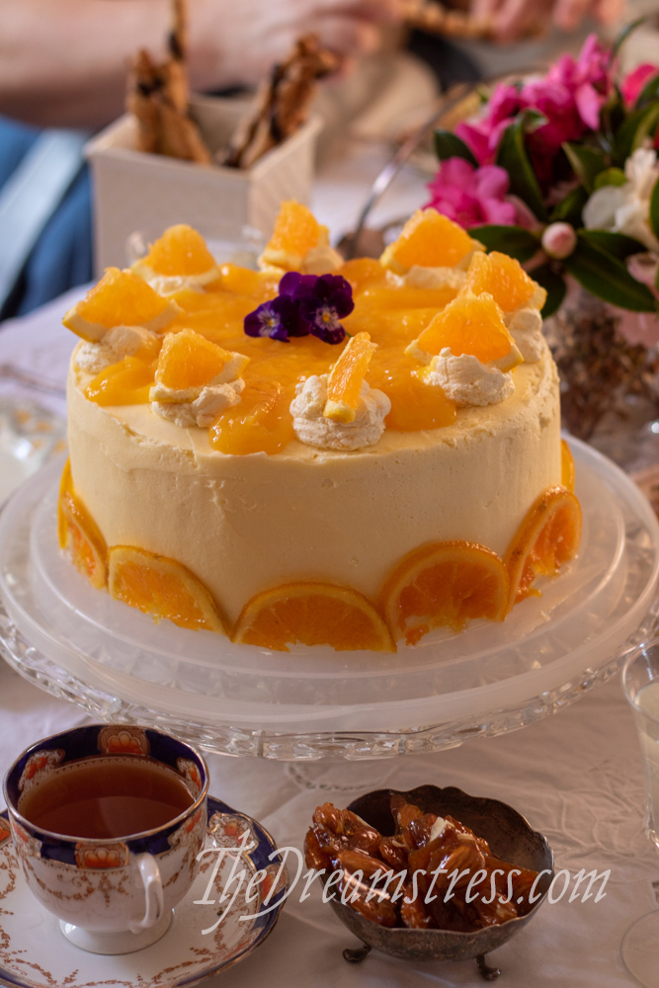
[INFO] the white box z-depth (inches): 40
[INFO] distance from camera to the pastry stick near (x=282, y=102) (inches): 40
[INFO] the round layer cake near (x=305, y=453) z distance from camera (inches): 25
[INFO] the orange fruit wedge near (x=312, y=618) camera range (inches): 26
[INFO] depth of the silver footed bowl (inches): 24
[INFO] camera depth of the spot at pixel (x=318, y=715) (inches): 25
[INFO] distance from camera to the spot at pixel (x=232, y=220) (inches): 40
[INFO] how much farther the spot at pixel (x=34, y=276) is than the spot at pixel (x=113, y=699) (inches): 27
